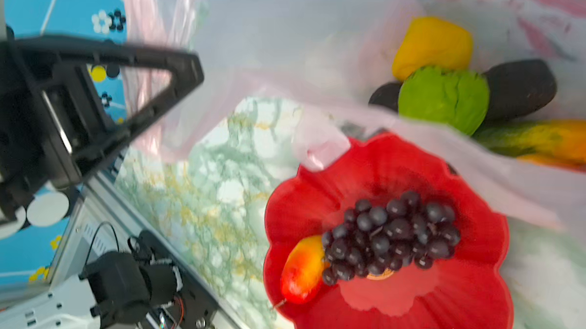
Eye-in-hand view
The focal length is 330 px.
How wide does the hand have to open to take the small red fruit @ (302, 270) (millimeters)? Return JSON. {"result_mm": 44}
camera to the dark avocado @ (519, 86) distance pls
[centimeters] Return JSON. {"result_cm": 28.9}
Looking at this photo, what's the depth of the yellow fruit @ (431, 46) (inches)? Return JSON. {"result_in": 12.7}
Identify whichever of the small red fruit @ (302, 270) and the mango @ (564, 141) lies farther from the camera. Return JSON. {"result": "small red fruit"}
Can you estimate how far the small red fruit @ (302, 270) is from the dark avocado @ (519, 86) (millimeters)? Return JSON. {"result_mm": 264}
